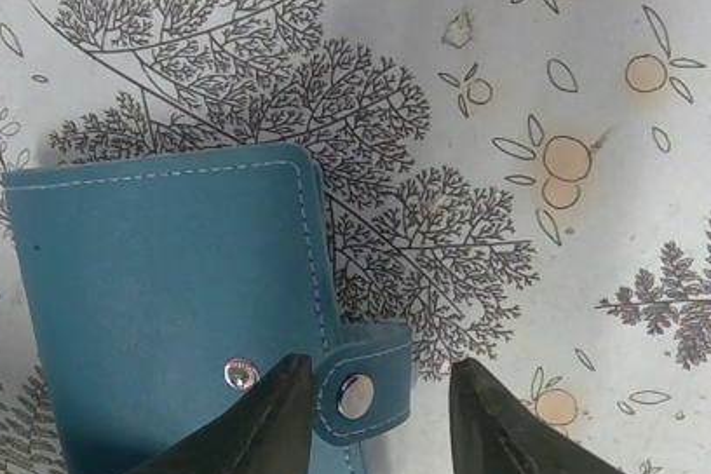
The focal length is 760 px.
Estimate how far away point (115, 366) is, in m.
0.177
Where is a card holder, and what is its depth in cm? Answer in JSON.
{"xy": [173, 248], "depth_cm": 16.3}
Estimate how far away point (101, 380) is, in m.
0.179
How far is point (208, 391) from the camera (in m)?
0.173
